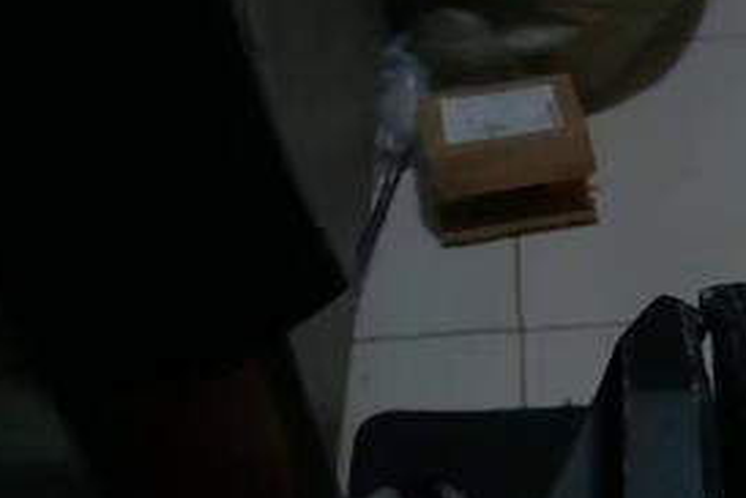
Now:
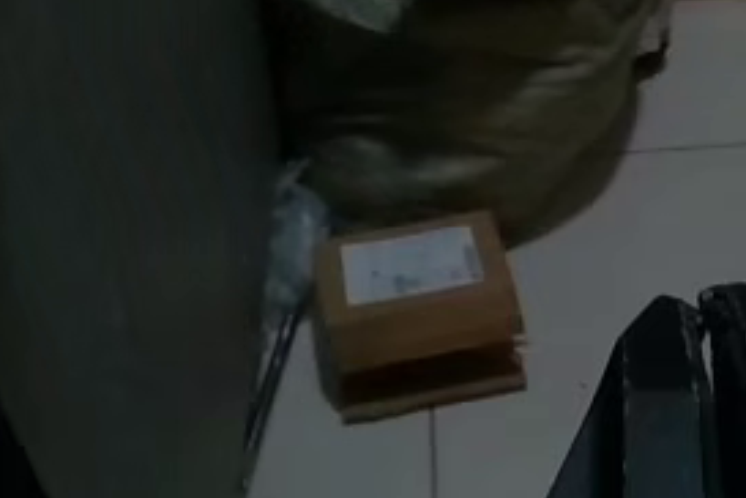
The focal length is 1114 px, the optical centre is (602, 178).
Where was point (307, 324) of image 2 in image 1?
[410, 171]
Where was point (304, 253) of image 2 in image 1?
[409, 109]
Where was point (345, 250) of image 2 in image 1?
[444, 102]
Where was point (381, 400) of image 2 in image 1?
[473, 228]
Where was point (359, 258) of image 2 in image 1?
[455, 109]
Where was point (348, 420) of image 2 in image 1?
[445, 243]
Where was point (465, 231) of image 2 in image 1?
[547, 88]
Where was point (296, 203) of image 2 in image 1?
[402, 68]
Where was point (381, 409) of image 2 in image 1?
[473, 235]
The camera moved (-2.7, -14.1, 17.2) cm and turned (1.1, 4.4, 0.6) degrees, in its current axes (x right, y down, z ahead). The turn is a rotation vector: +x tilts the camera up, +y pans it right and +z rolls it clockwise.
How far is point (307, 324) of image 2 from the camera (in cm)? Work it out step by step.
Same point in image 1: (410, 171)
Lens distortion: small
Corrected for the turn = (410, 171) rotated by (-1.1, -4.4, -0.6) degrees = (321, 195)
Shift in y = 195 - 324 = -129 px
Pixels from centre = 195 - 178 = 17 px
Depth = (focal length * move down - pixels from centre * move ahead) / shift = (1114 * (-14.1) - 17 * 17.2) / (-129) = (-15707.4 - 292.4) / (-129) = -15999.8 / (-129) = 124.0 cm
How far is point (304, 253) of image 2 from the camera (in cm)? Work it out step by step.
Same point in image 1: (409, 109)
Lens distortion: small
Corrected for the turn = (409, 109) rotated by (-1.1, -4.4, -0.6) degrees = (319, 132)
Shift in y = 132 - 253 = -121 px
Pixels from centre = 132 - 178 = -46 px
Depth = (focal length * move down - pixels from centre * move ahead) / shift = (1114 * (-14.1) - (-46) * 17.2) / (-121) = (-15707.4 - (-791.2)) / (-121) = -14916.2 / (-121) = 123.3 cm
